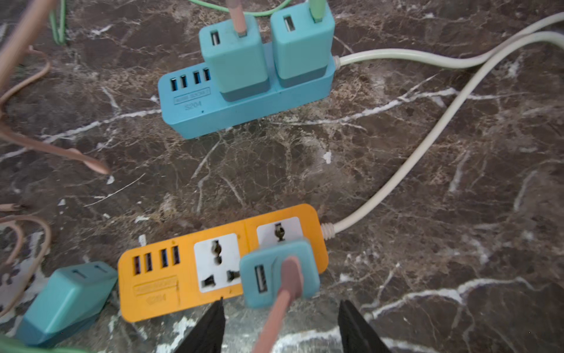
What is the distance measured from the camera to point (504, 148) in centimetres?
18.2

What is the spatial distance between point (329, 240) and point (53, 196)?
0.277m

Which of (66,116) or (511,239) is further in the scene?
(66,116)

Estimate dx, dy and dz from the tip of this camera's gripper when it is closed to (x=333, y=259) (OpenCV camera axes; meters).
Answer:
(0.046, 0.017, 0.078)

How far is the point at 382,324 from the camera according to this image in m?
0.161

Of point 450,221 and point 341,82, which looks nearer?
point 450,221

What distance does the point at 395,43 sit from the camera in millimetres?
209

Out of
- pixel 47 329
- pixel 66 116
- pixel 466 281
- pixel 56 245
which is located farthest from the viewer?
pixel 66 116

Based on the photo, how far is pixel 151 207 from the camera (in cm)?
19.1

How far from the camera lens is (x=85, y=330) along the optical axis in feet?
0.572

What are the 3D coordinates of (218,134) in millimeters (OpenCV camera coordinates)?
(-62, -41, 201)

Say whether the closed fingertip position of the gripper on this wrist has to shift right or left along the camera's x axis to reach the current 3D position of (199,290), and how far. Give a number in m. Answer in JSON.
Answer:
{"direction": "left", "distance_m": 0.060}

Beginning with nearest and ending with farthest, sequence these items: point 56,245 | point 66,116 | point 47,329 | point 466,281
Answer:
point 47,329 → point 466,281 → point 56,245 → point 66,116

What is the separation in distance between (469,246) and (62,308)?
32.0 cm

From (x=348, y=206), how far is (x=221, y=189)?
12.0 cm

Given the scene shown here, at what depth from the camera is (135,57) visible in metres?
0.226

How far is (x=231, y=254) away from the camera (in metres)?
0.149

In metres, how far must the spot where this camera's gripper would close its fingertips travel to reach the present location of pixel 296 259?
0.015

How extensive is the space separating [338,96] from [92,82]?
27.4 cm

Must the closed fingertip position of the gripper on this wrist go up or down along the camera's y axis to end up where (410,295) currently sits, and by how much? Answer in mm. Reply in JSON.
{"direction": "down", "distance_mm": 42}

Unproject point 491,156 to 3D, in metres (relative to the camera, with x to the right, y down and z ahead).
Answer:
(0.195, -0.017, 0.182)

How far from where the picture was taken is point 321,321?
16.4 centimetres

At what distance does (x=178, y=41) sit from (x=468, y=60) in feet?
0.978

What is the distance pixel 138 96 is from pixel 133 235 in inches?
5.43

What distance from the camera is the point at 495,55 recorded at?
0.601 ft

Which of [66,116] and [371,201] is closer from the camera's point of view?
[371,201]

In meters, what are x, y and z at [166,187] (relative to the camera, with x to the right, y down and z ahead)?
(-0.111, 0.010, 0.194)
